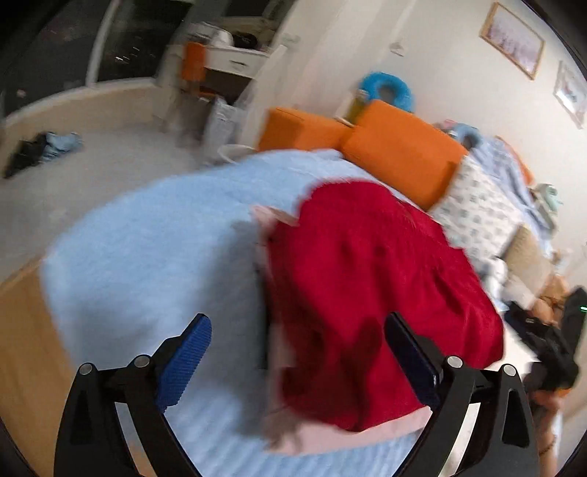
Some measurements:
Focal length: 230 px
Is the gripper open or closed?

The gripper is open.

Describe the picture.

A black two-fingered gripper reaches toward a dark red cloth item on a bed with light blue bedding, with orange cushions and other items behind it.

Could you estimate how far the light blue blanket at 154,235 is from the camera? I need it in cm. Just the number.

27.4

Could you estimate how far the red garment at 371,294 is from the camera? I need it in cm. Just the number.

15.1

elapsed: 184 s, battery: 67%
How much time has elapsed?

184 seconds have elapsed.

